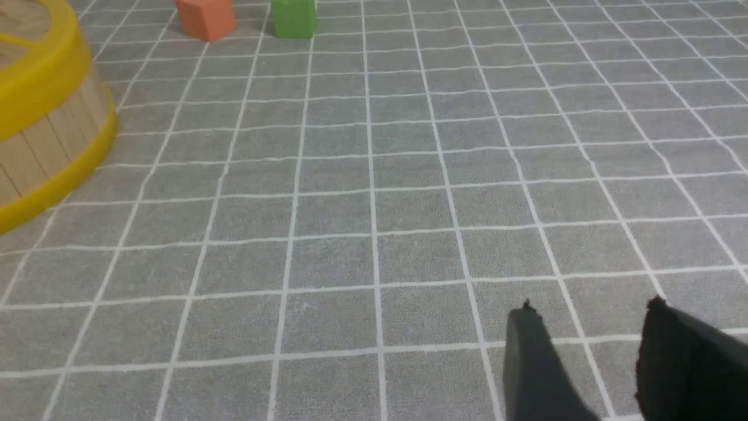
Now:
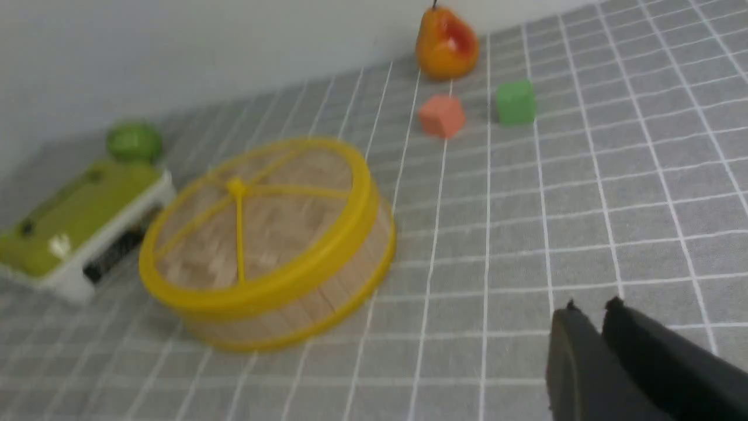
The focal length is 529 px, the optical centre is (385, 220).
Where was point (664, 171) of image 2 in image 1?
[433, 94]
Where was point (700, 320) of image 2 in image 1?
[449, 233]
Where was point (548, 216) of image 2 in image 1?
[307, 127]
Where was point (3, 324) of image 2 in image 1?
out of view
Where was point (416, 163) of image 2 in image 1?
[165, 62]
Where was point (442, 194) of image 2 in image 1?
[188, 95]
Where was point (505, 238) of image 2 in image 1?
[254, 143]
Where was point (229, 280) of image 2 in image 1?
out of view
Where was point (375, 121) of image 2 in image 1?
[124, 16]
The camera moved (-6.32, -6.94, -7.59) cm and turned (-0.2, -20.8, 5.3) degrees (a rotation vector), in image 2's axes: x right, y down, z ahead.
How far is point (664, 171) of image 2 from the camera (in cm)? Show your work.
In image 1: (433, 94)
Lens distortion: small
Without the rotation = (433, 94) rotated by (0.2, 20.8, -5.3) degrees = (629, 65)
Shift in y = 65 - 171 = -106 px
Pixels from centre = 65 - 220 = -155 px
Depth = (focal length * move down - pixels from centre * move ahead) / shift = (529 * (-6.94) - (-155) * (-7.59)) / (-106) = (-3671.26 - 1176.45) / (-106) = -4847.71 / (-106) = 45.7 cm
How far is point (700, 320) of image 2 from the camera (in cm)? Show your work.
In image 1: (449, 233)
Lens distortion: small
Without the rotation = (449, 233) rotated by (0.2, 20.8, -5.3) degrees = (663, 216)
Shift in y = 216 - 320 = -104 px
Pixels from centre = 216 - 220 = -4 px
Depth = (focal length * move down - pixels from centre * move ahead) / shift = (529 * (-6.94) - (-4) * (-7.59)) / (-104) = (-3671.26 - 30.36) / (-104) = -3701.62 / (-104) = 35.6 cm
